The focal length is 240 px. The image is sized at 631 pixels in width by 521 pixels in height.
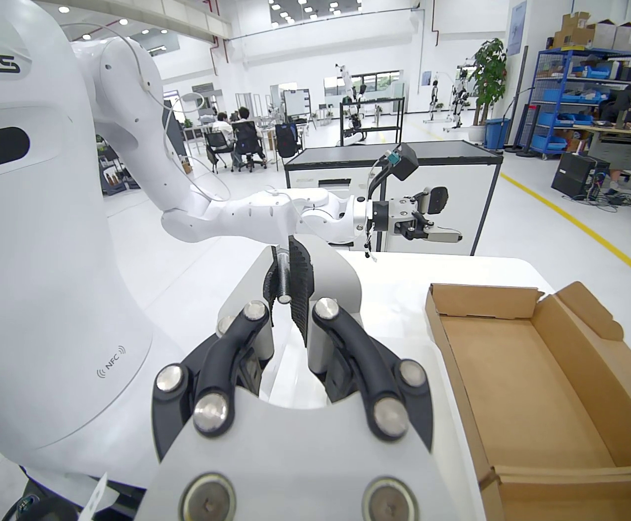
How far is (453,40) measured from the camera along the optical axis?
4.973 m

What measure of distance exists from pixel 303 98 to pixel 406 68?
8.710 feet

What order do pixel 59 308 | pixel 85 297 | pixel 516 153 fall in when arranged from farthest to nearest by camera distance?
pixel 516 153 > pixel 85 297 > pixel 59 308

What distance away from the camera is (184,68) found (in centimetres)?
537.1

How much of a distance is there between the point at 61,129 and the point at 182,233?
1.057 ft

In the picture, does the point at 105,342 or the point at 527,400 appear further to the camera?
the point at 527,400

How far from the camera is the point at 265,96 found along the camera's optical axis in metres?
5.893

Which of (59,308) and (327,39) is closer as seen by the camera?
(59,308)

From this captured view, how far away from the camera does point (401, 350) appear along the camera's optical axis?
447 millimetres

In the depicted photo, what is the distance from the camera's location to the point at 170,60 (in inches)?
207.65

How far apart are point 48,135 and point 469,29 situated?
303.57 inches

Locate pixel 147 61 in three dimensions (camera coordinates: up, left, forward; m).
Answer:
(0.285, 0.242, 0.306)

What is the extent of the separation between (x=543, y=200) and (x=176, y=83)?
771.3 centimetres

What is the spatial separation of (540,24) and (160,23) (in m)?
6.756

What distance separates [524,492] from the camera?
0.773 ft

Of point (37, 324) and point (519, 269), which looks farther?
point (519, 269)

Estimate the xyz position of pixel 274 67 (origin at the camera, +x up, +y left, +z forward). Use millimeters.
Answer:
(4810, 1065, 5632)

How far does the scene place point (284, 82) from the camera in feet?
18.950

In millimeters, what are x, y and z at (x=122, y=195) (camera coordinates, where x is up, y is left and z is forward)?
(1081, 3248, 3753)

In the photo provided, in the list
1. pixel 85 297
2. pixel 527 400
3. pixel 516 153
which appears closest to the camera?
pixel 85 297

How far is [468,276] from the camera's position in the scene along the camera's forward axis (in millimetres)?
626

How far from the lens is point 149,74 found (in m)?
0.314

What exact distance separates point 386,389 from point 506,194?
3598mm
